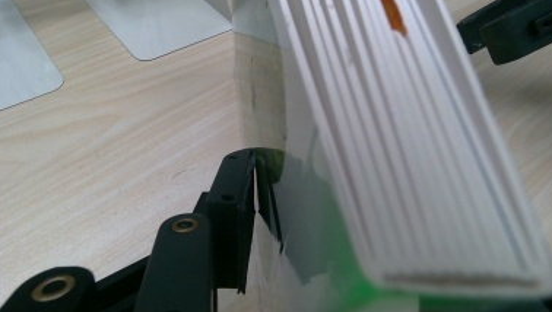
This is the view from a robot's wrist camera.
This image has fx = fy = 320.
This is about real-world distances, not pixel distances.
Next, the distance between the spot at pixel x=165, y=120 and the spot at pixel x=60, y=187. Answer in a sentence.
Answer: The distance from the spot at pixel x=165, y=120 to the spot at pixel x=60, y=187 is 2.7 inches.
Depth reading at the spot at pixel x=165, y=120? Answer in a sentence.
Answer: The distance from the camera to the spot at pixel x=165, y=120 comes out to 7.8 inches.
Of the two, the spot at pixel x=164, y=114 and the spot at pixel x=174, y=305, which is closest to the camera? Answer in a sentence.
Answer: When the spot at pixel x=164, y=114 and the spot at pixel x=174, y=305 are compared by distance to the camera, the closer is the spot at pixel x=174, y=305.
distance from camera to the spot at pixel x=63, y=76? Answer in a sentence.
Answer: The camera is separated from the spot at pixel x=63, y=76 by 8.3 inches.
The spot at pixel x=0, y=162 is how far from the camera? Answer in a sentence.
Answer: The depth of the spot at pixel x=0, y=162 is 6.7 inches.
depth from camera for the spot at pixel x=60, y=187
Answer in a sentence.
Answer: The camera is separated from the spot at pixel x=60, y=187 by 6.5 inches.
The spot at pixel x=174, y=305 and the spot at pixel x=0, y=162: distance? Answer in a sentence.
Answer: The real-world distance between the spot at pixel x=174, y=305 and the spot at pixel x=0, y=162 is approximately 6.9 inches.
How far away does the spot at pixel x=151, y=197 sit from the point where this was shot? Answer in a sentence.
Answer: The z-distance from the camera to the spot at pixel x=151, y=197 is 6.5 inches.
